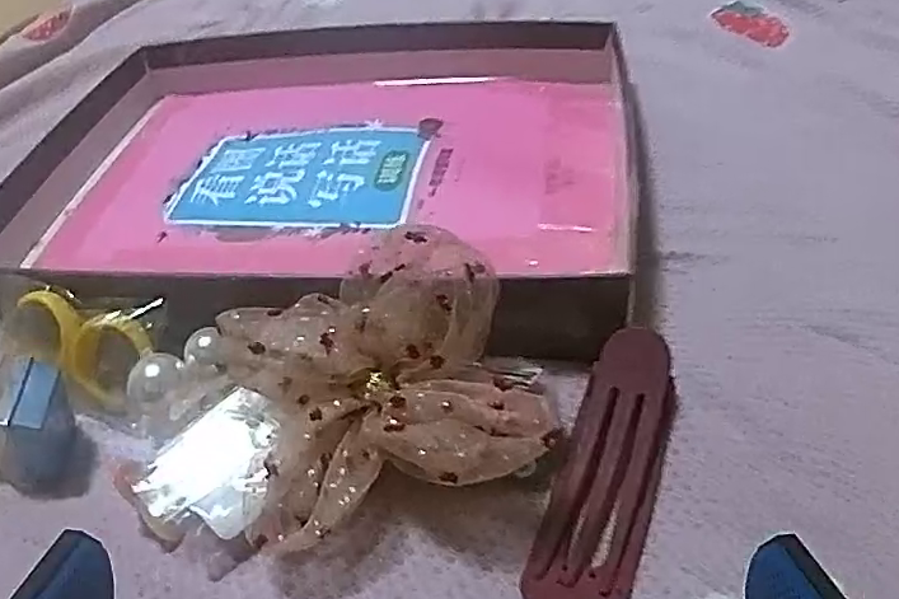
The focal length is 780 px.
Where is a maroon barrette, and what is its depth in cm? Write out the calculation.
Location: (603, 497)
Edges: (563, 468), (654, 498)
Apparent span = √((654 − 563)² + (498 − 468)²) = 96 px
Real span ≈ 3.1 cm
Distance = focal length × real span / apparent span = 780 × 3.1 / 96 = 25.2 cm
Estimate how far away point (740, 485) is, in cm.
23.4
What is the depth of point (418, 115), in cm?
42.1
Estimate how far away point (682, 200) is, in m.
0.342
